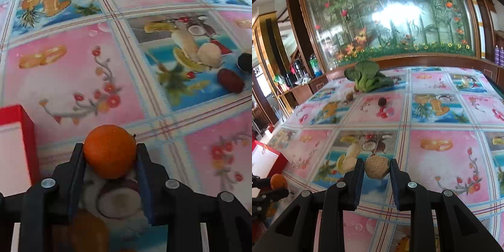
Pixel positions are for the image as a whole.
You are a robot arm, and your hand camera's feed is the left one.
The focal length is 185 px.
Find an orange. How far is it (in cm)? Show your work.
Location: (110, 151)
Edge pixels: (82, 150), (135, 153)
Size in pixels = sqrt((135 - 82)^2 + (153 - 150)^2) = 53 px
Actual size ≈ 3.1 cm
Depth = focal length * actual size / size in pixels = 185 * 3.1 / 53 = 10.8 cm
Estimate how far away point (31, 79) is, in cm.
16.7
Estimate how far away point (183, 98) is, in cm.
14.9
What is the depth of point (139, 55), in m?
0.174
